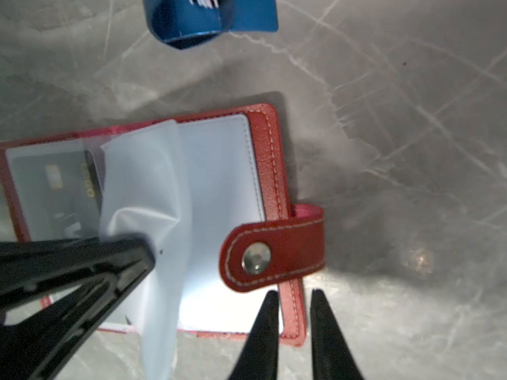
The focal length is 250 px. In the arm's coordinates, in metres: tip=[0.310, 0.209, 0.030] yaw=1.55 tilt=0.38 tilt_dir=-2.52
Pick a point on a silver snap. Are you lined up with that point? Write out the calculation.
Silver snap: at (258, 253)
Going straight down, the gripper lands at: (296, 273)
Gap right in the picture ≈ -0.008 m
Gap up in the picture ≈ 0.025 m
Picture right, in the arm's axes = (cos(yaw), sin(yaw)) = (cos(1.55), sin(1.55)) = (0.021, 1.000)
Picture up, in the arm's axes = (-sin(yaw), cos(yaw)) = (-1.000, 0.021)
Move = gap right × picture right + gap up × picture up = -0.008 × (0.021, 1.000) + 0.025 × (-1.000, 0.021) = (-0.025, -0.007) m
New position = tip + move = (0.310, 0.209) + (-0.025, -0.007) = (0.285, 0.202) m
Length of the move = √((-0.025)² + (-0.007)²) = 0.026 m
Lined up (within 0.02 m)? 0.026 ≥ 0.02, so no
